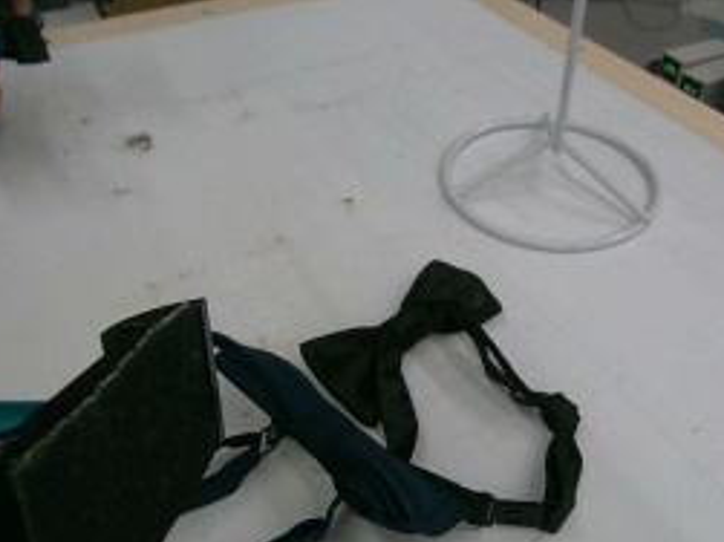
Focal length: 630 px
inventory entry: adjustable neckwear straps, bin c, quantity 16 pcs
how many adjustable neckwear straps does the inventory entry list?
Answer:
it lists 16 pcs.
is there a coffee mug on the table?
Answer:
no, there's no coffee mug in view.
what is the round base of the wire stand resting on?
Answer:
the white work surface
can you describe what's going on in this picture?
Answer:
a white, slightly dirty work surface with a light wooden edge has some dark fabric accessories lying on it, including a black bow tie and a navy blue piece with straps. a white wire stand with a round base stands toward the back, and a dark, fuzzy-looking flat piece sticks in from the lower left.
What's the camera's distance to the spot at (151, 246)?
Answer:
36.1 centimeters
